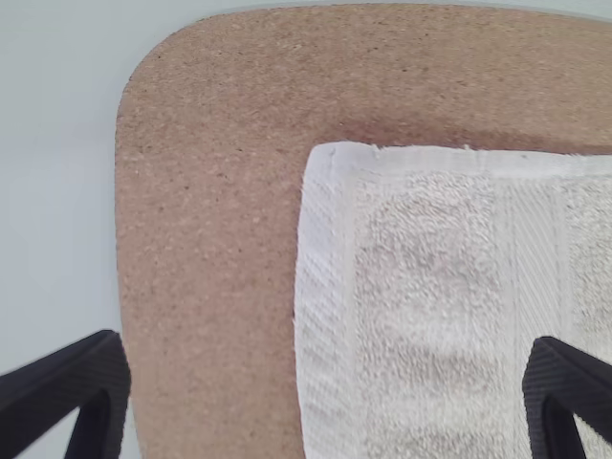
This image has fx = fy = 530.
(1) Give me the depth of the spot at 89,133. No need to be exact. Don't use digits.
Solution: Seventeen centimetres.
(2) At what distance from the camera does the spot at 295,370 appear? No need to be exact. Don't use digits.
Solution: Sixteen centimetres.
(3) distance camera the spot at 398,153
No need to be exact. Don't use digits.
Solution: Sixteen centimetres.
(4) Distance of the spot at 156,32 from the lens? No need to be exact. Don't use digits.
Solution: Seventeen centimetres.
